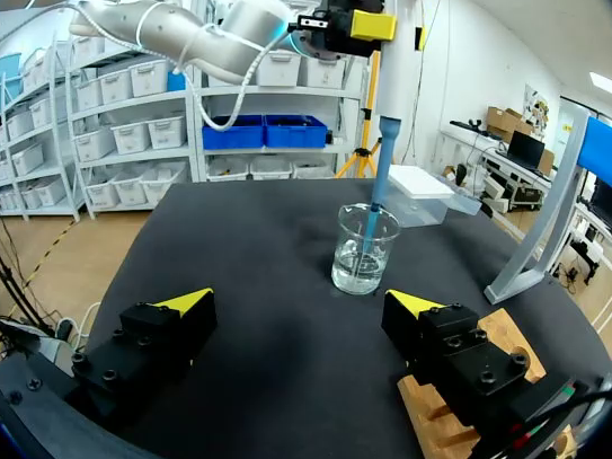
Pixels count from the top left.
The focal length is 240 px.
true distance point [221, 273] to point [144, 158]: 1687 millimetres.
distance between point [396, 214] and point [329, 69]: 1373 millimetres.
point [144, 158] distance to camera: 1417 millimetres.
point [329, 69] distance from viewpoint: 1305 millimetres.
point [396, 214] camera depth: 390 millimetres.
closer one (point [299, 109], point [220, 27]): Point [220, 27].
